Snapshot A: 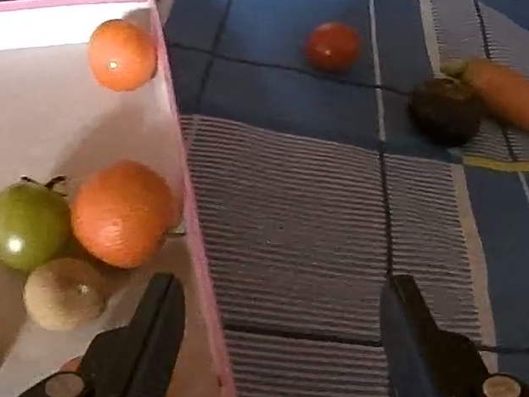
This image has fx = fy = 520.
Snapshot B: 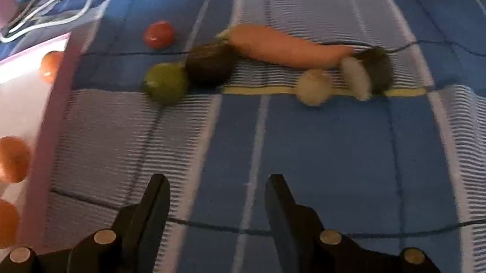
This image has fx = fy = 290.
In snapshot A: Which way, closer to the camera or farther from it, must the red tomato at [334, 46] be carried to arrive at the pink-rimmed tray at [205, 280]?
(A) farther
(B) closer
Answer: (B)
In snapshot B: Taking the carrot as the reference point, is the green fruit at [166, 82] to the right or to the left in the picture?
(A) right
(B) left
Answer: (B)
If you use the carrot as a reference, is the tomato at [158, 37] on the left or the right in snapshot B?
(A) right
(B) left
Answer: (B)
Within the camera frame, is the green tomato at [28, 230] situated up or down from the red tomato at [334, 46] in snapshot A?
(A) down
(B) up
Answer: (A)
